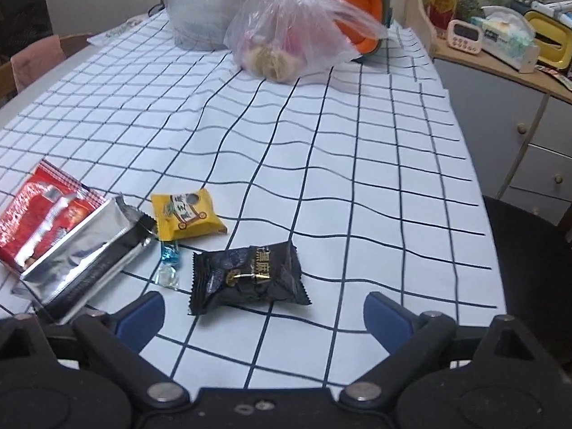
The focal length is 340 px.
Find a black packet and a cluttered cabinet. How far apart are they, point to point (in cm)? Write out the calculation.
Black packet: pixel (248, 278), depth ≈ 20.7 cm
Cluttered cabinet: pixel (512, 108), depth ≈ 55.2 cm
Difference across the image ≈ 60.2 cm
Depth difference = 55.2 - 20.7 = 34.5 cm
Straight-line distance = sqrt(difference across the image^2 + depth difference^2) = sqrt(60.2^2 + 34.5^2) = 69.4 cm
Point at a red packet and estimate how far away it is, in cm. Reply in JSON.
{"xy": [33, 217], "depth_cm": 23.1}
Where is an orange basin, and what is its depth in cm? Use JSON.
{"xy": [358, 9], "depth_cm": 39.5}
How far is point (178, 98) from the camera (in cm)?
43.4
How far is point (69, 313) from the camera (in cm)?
20.9
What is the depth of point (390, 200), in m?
0.295
